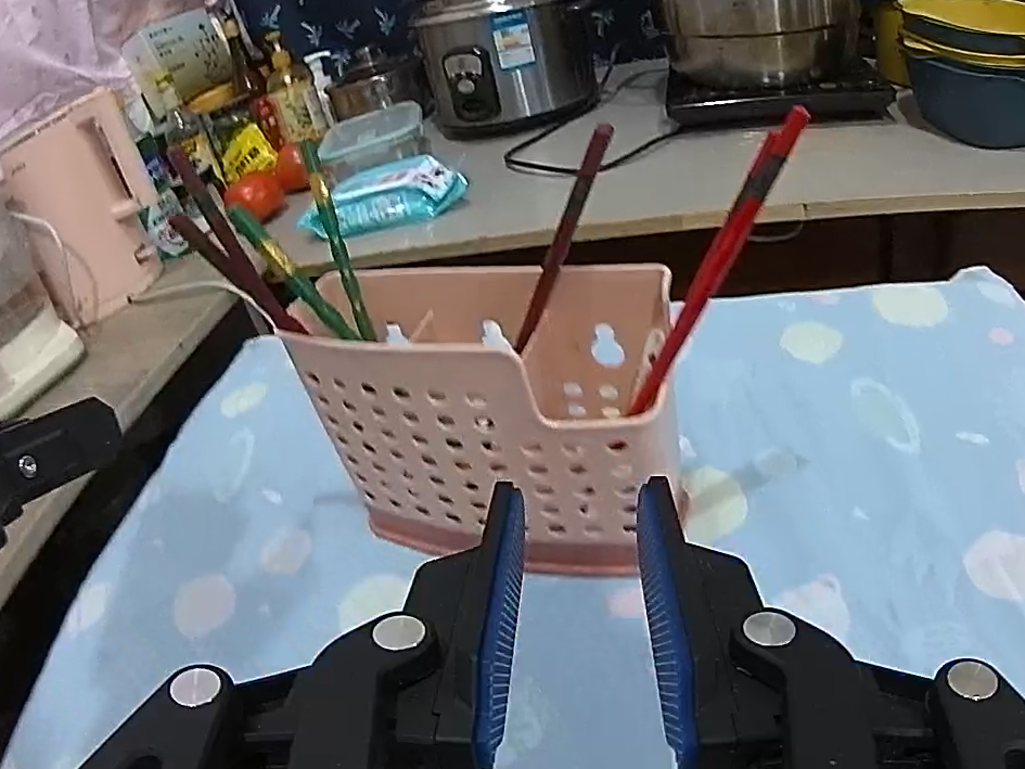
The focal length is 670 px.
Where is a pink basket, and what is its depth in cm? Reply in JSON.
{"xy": [432, 413], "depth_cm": 29.6}
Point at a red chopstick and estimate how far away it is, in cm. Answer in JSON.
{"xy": [715, 267], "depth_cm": 26.9}
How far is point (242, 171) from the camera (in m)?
0.962
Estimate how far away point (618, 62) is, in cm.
113.9
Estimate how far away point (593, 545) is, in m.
0.326
